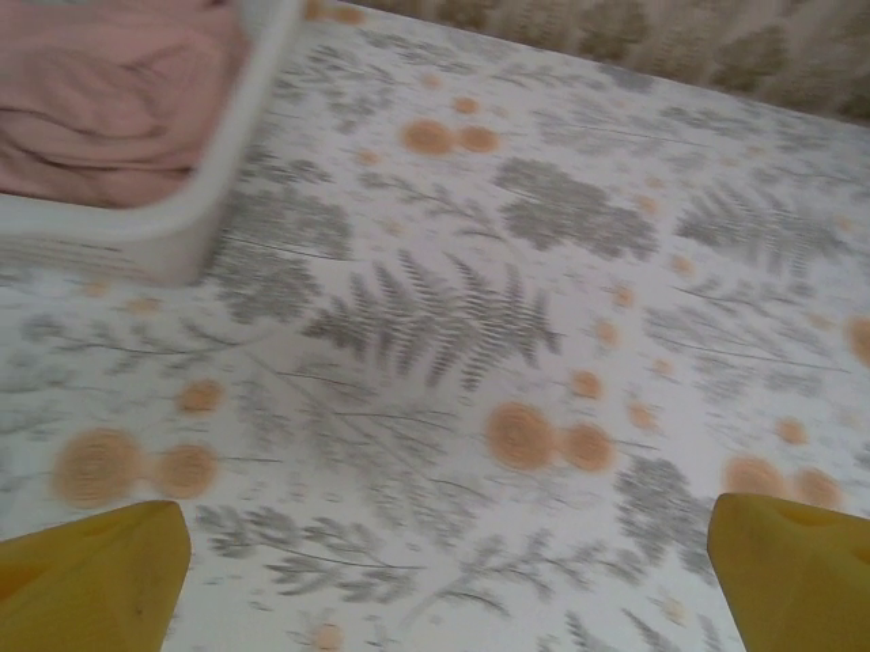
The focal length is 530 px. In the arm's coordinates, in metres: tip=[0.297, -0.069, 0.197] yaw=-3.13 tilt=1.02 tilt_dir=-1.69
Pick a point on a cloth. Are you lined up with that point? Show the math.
Cloth: at (116, 87)
Going straight down, the gripper lands at: (368, 600)
Gap right in the picture ≈ -0.172 m
Gap up in the picture ≈ 0.266 m
Picture right, in the arm's axes = (cos(yaw), sin(yaw)) = (cos(-3.13), sin(-3.13)) = (-1.000, -0.012)
Picture up, in the arm's axes = (-sin(yaw), cos(yaw)) = (0.012, -1.000)
Move = gap right × picture right + gap up × picture up = -0.172 × (-1.000, -0.012) + 0.266 × (0.012, -1.000) = (0.175, -0.264) m
Goal = tip + move = (0.297, -0.069) + (0.175, -0.264) = (0.472, -0.333) m
Length of the move = √(0.175² + (-0.264)²) = 0.317 m
Lined up (within 0.02 m)? 0.317 ≥ 0.02, so no
